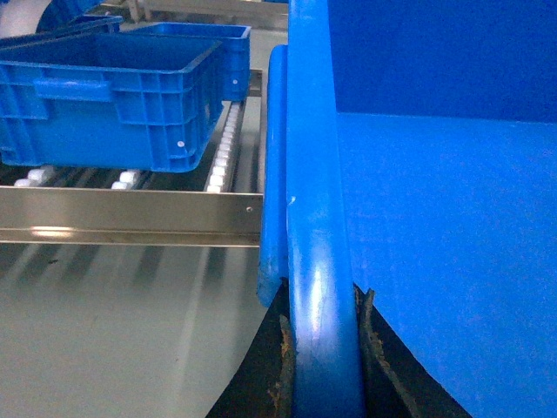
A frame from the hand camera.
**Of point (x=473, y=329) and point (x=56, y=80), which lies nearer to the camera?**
point (x=473, y=329)

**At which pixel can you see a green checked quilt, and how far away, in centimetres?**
Not in frame

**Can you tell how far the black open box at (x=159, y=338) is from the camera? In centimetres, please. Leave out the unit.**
Not found

